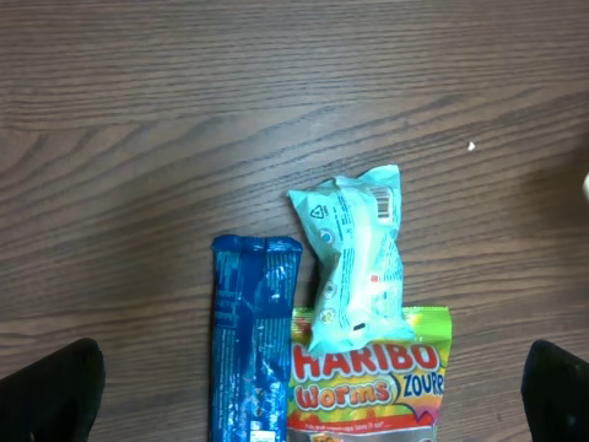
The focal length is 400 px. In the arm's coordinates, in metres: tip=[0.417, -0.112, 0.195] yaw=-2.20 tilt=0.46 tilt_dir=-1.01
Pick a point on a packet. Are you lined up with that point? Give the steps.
Packet: pixel (347, 209)
Going straight down, the gripper lands at: (256, 262)
Error right in the image ≈ 0.059 m
Error up in the image ≈ 0.037 m
Image right, in the arm's axes = (cos(yaw), sin(yaw)) = (cos(-2.20), sin(-2.20)) = (-0.589, -0.808)
Image up, in the arm's axes = (-sin(yaw), cos(yaw)) = (0.808, -0.589)
Move = error right × image right + error up × image up = 0.059 × (-0.589, -0.808) + 0.037 × (0.808, -0.589) = (-0.005, -0.069) m
New position = tip + move = (0.417, -0.112) + (-0.005, -0.069) = (0.412, -0.181) m
Length of the move = √((-0.005)² + (-0.069)²) = 0.069 m
Lined up (within 0.02 m)? 0.069 ≥ 0.02, so no
